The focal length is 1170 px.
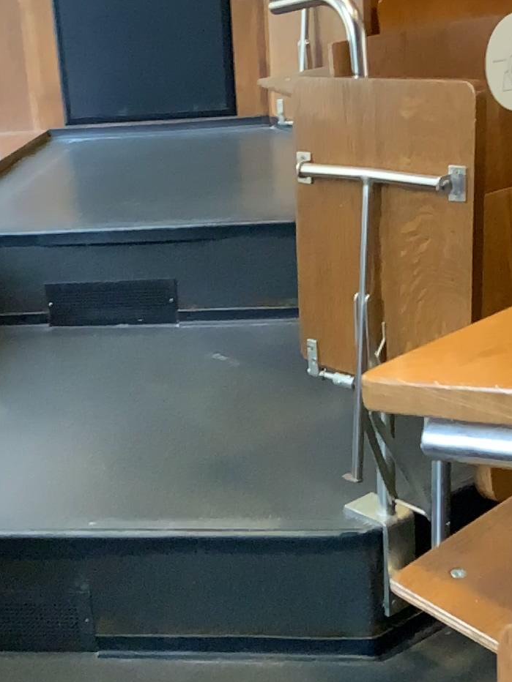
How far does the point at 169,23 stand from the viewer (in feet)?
12.2

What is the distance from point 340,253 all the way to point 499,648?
0.97 metres

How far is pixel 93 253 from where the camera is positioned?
2662 millimetres

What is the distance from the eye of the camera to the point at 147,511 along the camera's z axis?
70.7 inches

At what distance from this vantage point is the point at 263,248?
263 cm

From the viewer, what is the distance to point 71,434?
209cm

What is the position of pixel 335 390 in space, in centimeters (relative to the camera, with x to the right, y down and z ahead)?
(13, 9, 202)

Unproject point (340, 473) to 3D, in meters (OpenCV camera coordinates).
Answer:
(0.13, 0.21, 1.84)

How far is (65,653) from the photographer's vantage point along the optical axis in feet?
5.93

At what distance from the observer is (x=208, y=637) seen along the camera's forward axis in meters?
1.79

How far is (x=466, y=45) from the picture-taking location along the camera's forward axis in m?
1.74

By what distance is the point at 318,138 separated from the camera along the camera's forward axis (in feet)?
5.17

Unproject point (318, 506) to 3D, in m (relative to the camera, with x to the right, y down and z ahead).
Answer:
(0.09, 0.25, 1.79)
